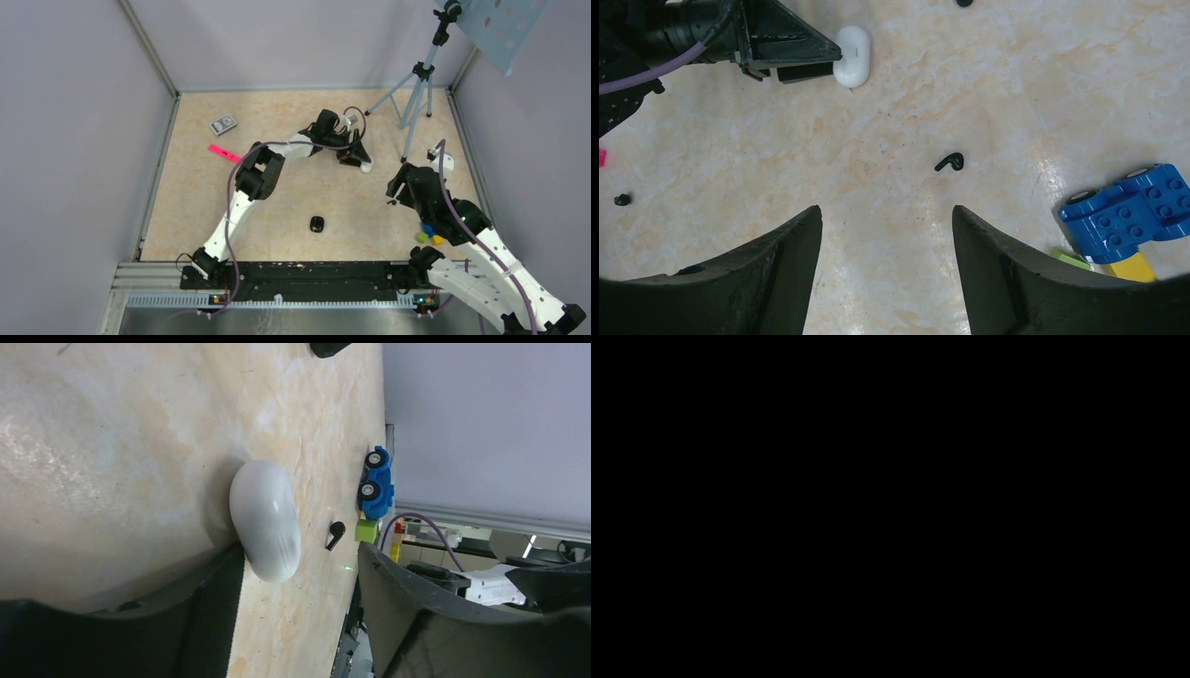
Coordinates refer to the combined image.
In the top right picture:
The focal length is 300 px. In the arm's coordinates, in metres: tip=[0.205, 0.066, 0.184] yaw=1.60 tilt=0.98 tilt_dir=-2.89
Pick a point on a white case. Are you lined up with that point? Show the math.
White case: pixel (851, 46)
Spot straight below the gripper: (940, 201)
Gap right in the picture ~ -0.089 m
Gap up in the picture ~ 0.165 m
Picture right, in the arm's axes = (cos(yaw), sin(yaw)) = (cos(1.60), sin(1.60)) = (-0.029, 1.000)
Picture up, in the arm's axes = (-sin(yaw), cos(yaw)) = (-1.000, -0.029)
Move = gap right * picture right + gap up * picture up = -0.089 * (-0.029, 1.000) + 0.165 * (-1.000, -0.029) = (-0.162, -0.094) m
Goal = tip + move = (0.205, 0.066) + (-0.162, -0.094) = (0.043, -0.028) m
Distance to move = sqrt((-0.162)**2 + (-0.094)**2) = 0.187 m
Lined up (within 0.02 m)? 0.187 >= 0.02, so no
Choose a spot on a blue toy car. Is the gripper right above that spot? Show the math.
Blue toy car: pixel (1128, 210)
Spot straight below the gripper: (940, 201)
Gap right in the picture ~ 0.156 m
Gap up in the picture ~ -0.005 m
Picture right, in the arm's axes = (cos(yaw), sin(yaw)) = (cos(1.60), sin(1.60)) = (-0.029, 1.000)
Picture up, in the arm's axes = (-sin(yaw), cos(yaw)) = (-1.000, -0.029)
Move = gap right * picture right + gap up * picture up = 0.156 * (-0.029, 1.000) + (-0.005) * (-1.000, -0.029) = (0.000, 0.156) m
Goal = tip + move = (0.205, 0.066) + (0.000, 0.156) = (0.205, 0.222) m
Distance to move = sqrt(0.000**2 + 0.156**2) = 0.156 m
Lined up (within 0.02 m)? 0.156 >= 0.02, so no
